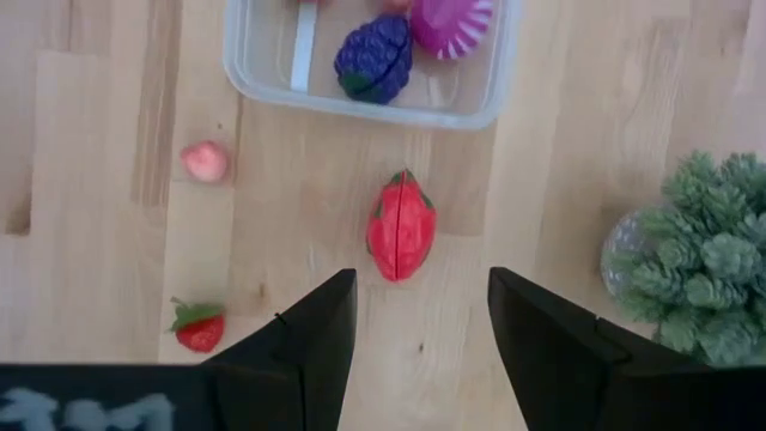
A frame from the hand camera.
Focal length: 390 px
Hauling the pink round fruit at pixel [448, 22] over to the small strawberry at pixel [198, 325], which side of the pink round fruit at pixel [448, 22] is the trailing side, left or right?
right
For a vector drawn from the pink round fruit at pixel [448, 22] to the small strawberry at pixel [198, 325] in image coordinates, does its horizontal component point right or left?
left
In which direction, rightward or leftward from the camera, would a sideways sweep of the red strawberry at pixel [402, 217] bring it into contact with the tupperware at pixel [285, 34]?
leftward
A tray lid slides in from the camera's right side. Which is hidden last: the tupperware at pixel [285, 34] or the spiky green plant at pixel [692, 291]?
the tupperware
